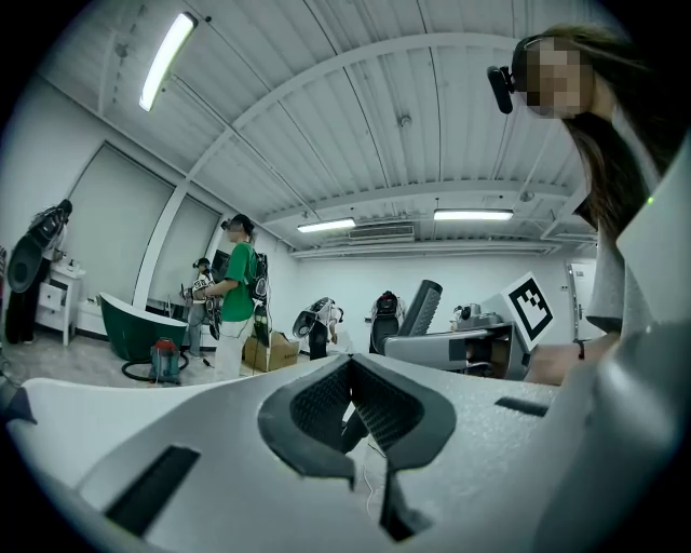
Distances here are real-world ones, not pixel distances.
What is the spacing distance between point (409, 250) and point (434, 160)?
178.1 centimetres

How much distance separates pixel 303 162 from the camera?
6.452 feet

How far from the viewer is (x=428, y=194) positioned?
6.548 feet

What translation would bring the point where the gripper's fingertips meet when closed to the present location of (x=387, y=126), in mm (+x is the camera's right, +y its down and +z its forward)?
(432, -1660, 1274)

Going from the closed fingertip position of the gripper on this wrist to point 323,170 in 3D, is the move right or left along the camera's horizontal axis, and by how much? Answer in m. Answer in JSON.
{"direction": "left", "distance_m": 0.340}

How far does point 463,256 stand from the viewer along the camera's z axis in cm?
310.2

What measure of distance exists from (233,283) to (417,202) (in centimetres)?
274.8

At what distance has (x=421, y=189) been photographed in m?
2.016

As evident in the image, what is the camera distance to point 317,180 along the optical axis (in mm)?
2297

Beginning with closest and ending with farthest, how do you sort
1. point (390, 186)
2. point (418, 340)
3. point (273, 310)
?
point (418, 340) < point (390, 186) < point (273, 310)

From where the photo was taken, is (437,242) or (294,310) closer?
(437,242)

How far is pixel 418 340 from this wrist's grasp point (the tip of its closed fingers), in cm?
6.5

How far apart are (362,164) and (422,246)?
1924mm

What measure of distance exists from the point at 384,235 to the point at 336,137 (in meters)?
1.950

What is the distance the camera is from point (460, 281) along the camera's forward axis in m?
3.030

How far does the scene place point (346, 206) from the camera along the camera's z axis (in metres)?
2.522

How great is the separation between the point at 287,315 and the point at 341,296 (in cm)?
166.4

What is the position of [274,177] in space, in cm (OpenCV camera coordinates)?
(-114.0, -153.8, 224.2)

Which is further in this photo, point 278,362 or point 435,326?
point 435,326

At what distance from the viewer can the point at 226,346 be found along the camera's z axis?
1059 mm

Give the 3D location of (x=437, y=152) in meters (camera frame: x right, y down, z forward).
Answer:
(1.108, -1.479, 1.552)

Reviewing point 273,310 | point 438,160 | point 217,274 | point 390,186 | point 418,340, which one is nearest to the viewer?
point 418,340

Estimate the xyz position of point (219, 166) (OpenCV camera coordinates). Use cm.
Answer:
(-203.0, -172.3, 192.6)

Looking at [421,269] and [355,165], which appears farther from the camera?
[421,269]

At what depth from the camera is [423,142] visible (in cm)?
146.3

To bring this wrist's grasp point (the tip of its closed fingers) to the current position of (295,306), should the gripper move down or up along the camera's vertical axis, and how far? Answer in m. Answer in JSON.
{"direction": "down", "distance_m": 0.819}

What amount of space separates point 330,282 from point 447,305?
2.737 meters
